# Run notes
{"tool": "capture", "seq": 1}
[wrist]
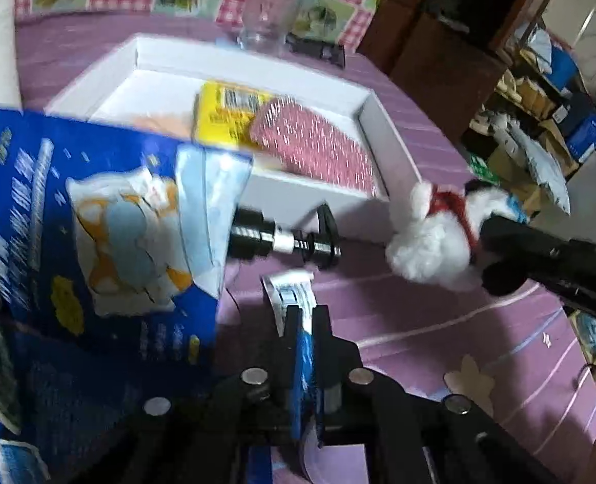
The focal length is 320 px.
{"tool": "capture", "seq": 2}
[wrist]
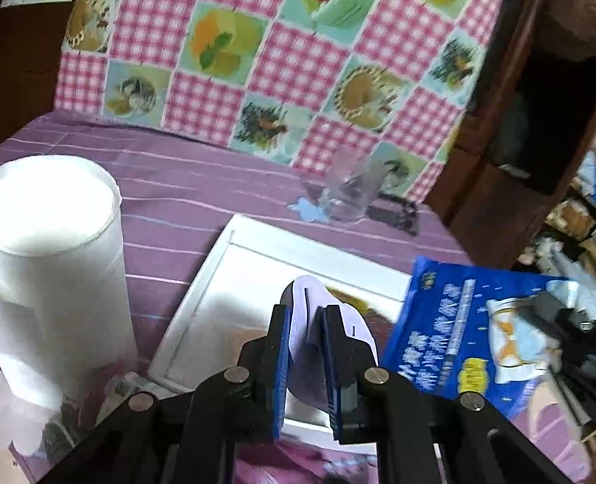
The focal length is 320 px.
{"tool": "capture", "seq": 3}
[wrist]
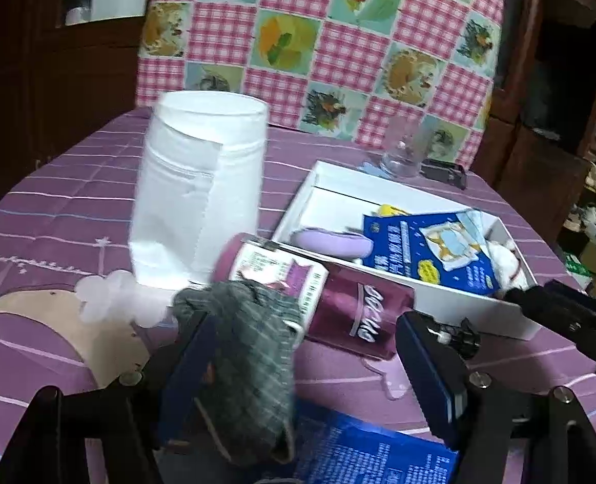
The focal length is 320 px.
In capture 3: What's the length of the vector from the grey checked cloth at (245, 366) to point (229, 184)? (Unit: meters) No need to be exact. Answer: Close to 0.12 metres.
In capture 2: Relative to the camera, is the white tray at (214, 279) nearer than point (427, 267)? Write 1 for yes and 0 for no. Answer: 0
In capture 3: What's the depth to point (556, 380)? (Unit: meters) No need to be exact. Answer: About 0.20 metres from the camera.
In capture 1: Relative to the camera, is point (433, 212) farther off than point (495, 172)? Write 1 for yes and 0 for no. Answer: 0
